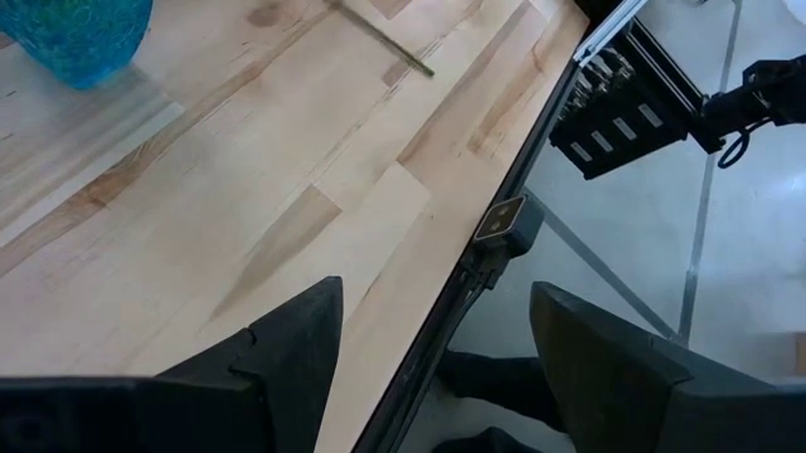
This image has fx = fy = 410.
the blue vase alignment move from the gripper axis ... left: 17.9 cm / up: 7.8 cm
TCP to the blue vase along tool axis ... 13.3 cm
